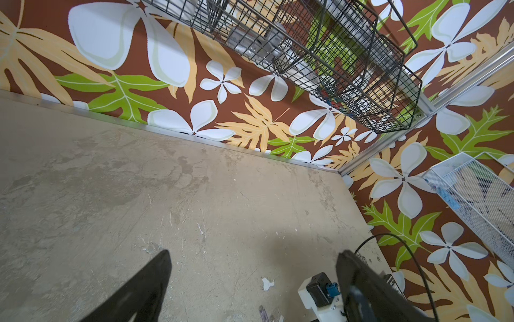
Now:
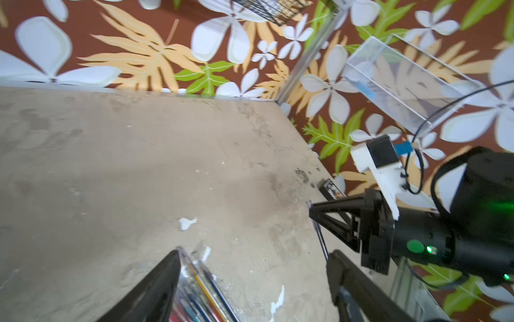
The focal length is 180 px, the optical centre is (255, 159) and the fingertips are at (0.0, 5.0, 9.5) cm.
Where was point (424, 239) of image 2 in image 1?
out of view
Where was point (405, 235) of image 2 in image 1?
out of view
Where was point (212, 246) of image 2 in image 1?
[284, 315]
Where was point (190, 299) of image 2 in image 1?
out of view
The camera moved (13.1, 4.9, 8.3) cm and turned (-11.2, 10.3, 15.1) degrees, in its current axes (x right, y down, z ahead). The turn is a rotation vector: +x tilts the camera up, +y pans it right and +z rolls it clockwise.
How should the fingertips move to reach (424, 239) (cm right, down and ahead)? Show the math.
Match in image 1: out of view, so can't triangulate
Estimated depth ≈ 20.1 cm
Right of the camera ≈ 18.8 cm
Down from the camera ≈ 8.3 cm
From the fingertips = (right, down, depth) - fingertips = (18.8, 8.3, 20.1) - (0.0, 5.0, 9.5) = (18.8, 3.3, 10.6) cm
Would the fingertips close on that exact spot? no
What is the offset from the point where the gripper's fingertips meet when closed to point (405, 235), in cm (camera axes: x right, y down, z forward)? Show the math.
Match in image 1: out of view, so can't triangulate
Estimated depth ≈ 20.9 cm
Right of the camera ≈ 17.4 cm
Down from the camera ≈ 8.3 cm
From the fingertips = (right, down, depth) - fingertips = (17.4, 8.3, 20.9) - (0.0, 5.0, 9.5) = (17.4, 3.3, 11.4) cm
Would the fingertips close on that exact spot? no
